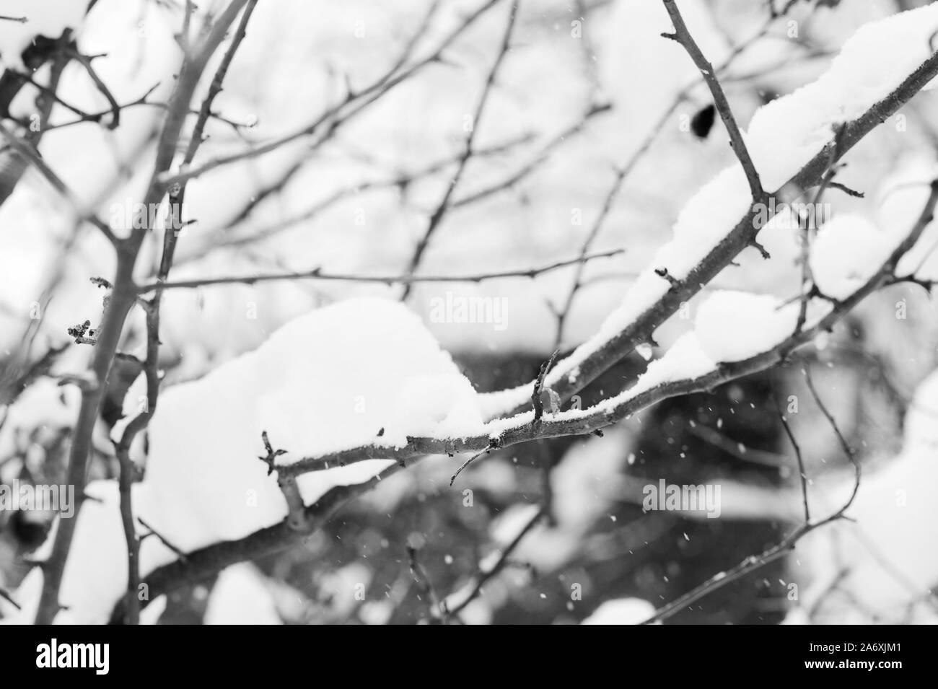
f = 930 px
The depth of the surface at <24, 22> minus the depth of the thorn on branch at pixel <541, 389> comes out to 0.237 m.
Looking at the bare branch at pixel <372, 278> and the surface at <26, 57>, the camera sits closer to the bare branch at pixel <372, 278>.
The surface at <388, 338> appears at a camera distance of 0.704 m.
Measured from the camera, the surface at <63, 3> is 0.771 m away.
